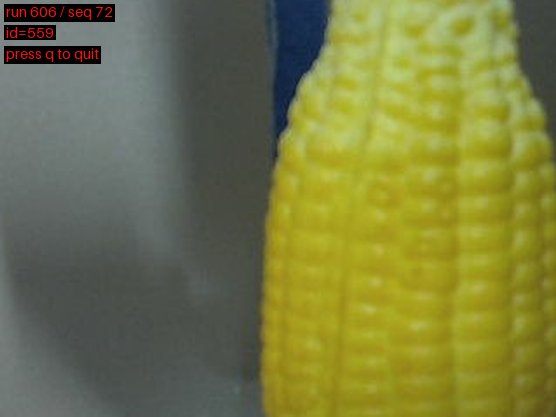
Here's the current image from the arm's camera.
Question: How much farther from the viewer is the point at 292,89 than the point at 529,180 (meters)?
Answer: 0.039

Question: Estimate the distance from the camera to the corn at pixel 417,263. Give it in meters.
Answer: 0.106

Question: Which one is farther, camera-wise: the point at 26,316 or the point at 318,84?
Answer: point at 26,316

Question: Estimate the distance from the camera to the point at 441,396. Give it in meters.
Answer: 0.109

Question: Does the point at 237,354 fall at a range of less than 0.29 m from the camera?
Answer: Yes

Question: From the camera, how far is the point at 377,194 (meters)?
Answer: 0.106

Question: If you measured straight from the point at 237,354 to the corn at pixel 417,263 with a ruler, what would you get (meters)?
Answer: 0.072

